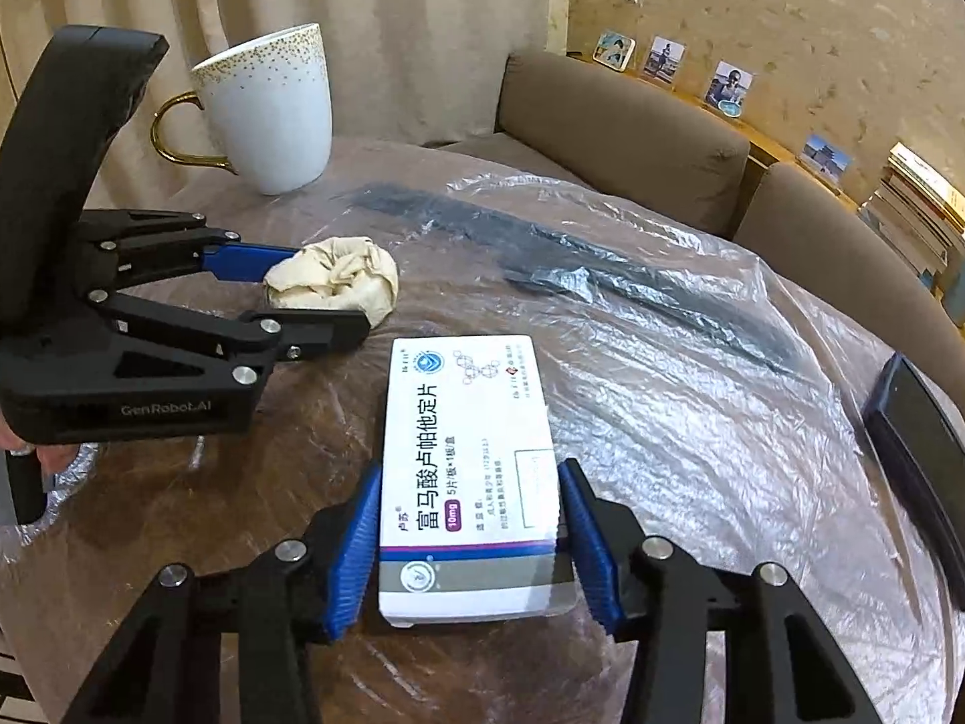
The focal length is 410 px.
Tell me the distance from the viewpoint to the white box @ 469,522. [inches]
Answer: 3.7
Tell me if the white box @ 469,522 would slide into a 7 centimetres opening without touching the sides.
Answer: yes
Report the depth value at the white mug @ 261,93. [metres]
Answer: 0.180
